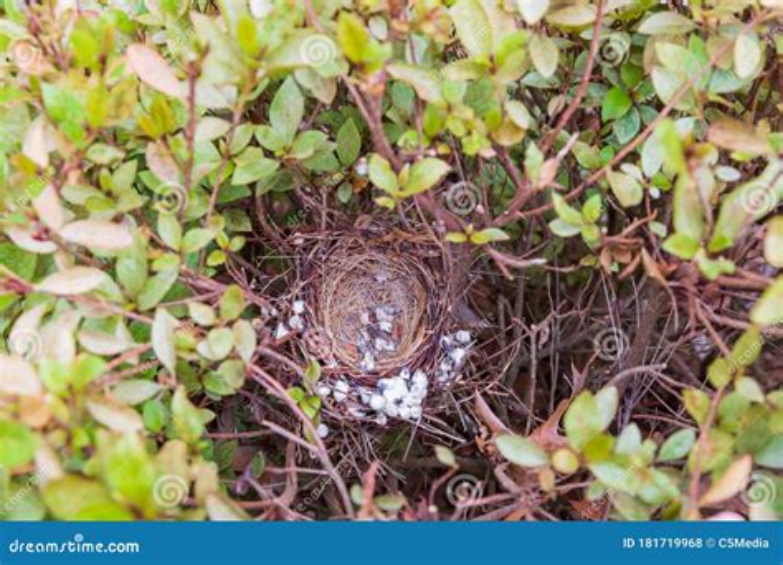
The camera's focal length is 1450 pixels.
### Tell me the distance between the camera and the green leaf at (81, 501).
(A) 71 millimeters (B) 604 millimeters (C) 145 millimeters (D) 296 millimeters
B

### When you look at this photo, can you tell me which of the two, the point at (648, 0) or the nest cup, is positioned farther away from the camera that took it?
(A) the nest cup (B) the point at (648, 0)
A

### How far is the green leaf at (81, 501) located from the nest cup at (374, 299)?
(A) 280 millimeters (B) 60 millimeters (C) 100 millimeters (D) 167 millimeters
A

